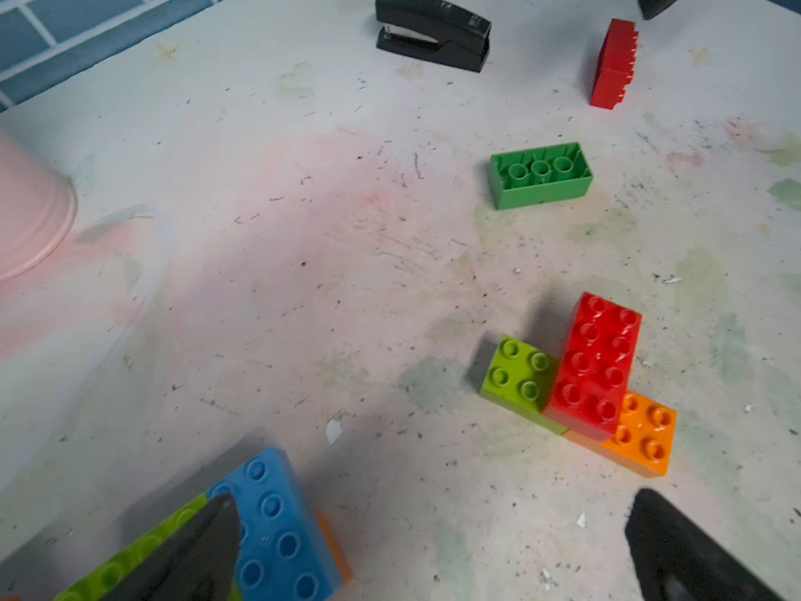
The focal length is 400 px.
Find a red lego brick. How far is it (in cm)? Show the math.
Pixel: (595, 367)
Endpoints: (575, 430), (617, 305)
Size in the image = √((617 - 575)² + (430 - 305)²) = 132 px
Real size ≈ 6.4 cm
Distance from the camera = focal length · real size / size in the image = 400 · 6.4 / 132 = 19.4 cm
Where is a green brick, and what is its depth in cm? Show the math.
Pixel: (524, 372)
Endpoints: (519, 414), (548, 356)
Size in the image = √((548 - 519)² + (414 - 356)²) = 65 px
Real size ≈ 3.2 cm
Distance from the camera = focal length · real size / size in the image = 400 · 3.2 / 65 = 19.7 cm
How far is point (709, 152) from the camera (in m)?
0.302
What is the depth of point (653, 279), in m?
0.257
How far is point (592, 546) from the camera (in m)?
0.195
